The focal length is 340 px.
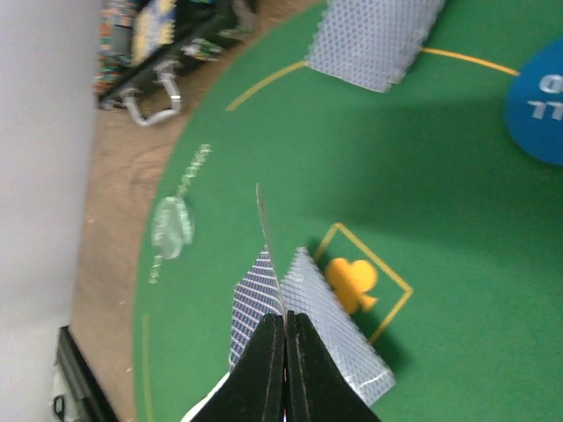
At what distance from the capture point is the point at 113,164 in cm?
48.8

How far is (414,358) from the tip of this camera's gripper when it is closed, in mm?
92

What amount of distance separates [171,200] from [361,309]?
216 millimetres

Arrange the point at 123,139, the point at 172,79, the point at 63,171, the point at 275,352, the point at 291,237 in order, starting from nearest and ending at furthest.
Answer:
the point at 275,352 → the point at 291,237 → the point at 172,79 → the point at 123,139 → the point at 63,171

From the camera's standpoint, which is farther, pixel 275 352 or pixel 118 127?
pixel 118 127

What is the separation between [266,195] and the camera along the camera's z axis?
239mm

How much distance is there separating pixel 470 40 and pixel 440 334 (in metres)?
0.129

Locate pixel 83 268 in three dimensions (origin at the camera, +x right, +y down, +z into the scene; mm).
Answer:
(-327, 96, 567)

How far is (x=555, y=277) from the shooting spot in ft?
0.400

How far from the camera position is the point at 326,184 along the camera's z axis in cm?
20.1

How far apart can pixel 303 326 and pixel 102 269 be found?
0.490 m

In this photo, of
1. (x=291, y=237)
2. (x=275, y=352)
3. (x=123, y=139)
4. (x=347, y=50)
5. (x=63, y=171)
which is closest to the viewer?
(x=275, y=352)

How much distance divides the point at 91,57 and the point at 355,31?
60.6 cm

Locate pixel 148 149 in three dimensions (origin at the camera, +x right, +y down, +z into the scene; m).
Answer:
(-0.155, -0.072, 0.403)

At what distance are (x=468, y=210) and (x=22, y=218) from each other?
2.271 ft

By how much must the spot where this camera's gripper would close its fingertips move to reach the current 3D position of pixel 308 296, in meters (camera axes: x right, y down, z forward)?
(0.015, 0.015, 0.102)

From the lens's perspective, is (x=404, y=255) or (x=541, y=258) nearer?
(x=541, y=258)

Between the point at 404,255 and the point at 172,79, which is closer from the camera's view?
the point at 404,255

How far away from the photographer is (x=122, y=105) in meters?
0.430

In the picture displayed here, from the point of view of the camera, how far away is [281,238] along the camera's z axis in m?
0.225

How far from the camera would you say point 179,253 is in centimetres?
32.1

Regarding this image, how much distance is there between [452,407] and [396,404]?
2.7 centimetres

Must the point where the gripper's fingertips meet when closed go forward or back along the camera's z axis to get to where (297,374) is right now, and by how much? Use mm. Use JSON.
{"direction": "back", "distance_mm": 31}

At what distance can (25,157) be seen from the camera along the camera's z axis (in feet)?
1.899

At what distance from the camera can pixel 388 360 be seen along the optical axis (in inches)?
6.52

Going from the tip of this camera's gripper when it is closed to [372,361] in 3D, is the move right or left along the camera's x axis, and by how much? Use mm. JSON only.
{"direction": "right", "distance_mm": 42}

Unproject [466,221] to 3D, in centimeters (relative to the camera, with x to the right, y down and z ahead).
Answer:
(7.9, 0.4, 14.5)
